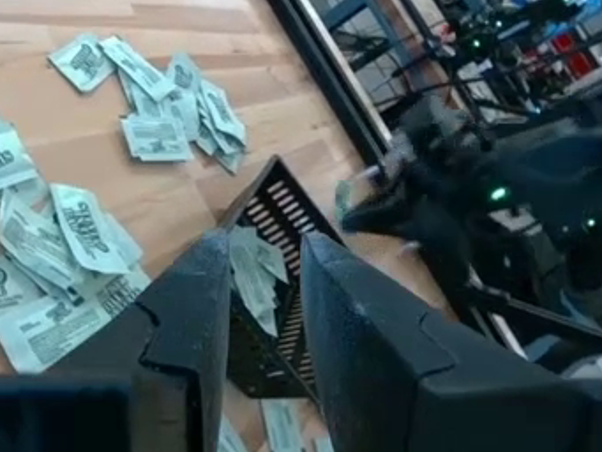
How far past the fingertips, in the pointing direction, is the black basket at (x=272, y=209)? Roughly 30.6 centimeters.
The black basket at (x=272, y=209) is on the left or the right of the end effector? Right, as far as I can tell.
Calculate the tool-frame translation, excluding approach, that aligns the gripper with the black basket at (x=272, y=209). Move 3.0 centimeters to the right and 12.8 centimeters down.
